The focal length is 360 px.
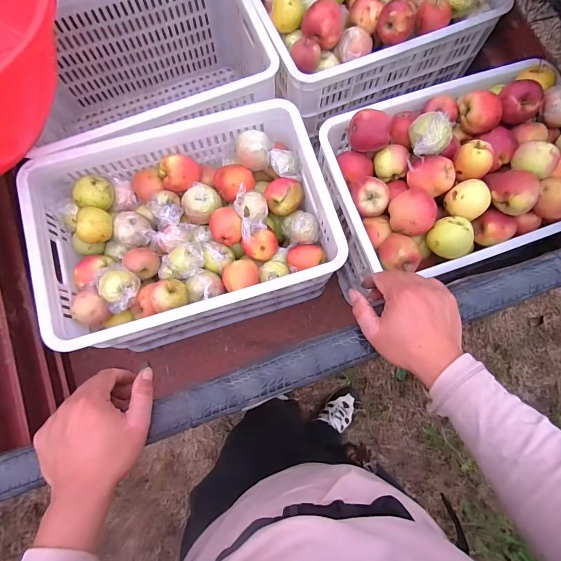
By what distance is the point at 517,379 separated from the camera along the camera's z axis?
130.5 cm

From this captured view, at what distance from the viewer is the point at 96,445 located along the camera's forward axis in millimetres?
376

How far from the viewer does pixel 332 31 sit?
0.69 meters

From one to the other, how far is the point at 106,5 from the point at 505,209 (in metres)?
0.91

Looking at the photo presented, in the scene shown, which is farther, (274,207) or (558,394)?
(558,394)

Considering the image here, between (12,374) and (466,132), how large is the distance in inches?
39.41

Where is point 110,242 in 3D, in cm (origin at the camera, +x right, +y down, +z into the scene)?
(-34.1, -7.7, 73.5)

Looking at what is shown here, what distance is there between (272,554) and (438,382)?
22.5cm

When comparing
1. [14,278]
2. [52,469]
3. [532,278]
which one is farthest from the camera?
[14,278]

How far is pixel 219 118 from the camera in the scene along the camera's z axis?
695 millimetres

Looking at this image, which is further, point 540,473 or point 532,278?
point 532,278

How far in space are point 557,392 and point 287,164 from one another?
132.6 cm

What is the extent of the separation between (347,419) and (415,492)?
0.33 meters

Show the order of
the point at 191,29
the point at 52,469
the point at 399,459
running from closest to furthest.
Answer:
the point at 52,469
the point at 191,29
the point at 399,459

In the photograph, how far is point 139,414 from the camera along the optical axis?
405mm

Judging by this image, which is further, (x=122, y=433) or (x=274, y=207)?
(x=274, y=207)

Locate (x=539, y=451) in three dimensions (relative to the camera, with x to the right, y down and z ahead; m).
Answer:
(0.234, 0.154, 0.315)

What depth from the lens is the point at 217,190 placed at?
736 mm

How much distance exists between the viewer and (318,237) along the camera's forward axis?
2.347ft

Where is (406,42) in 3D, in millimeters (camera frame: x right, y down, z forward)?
(268, -504, 739)

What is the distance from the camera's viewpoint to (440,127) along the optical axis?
60.9 centimetres

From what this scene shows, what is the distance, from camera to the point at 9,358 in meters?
0.71

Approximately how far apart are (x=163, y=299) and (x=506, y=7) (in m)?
0.93
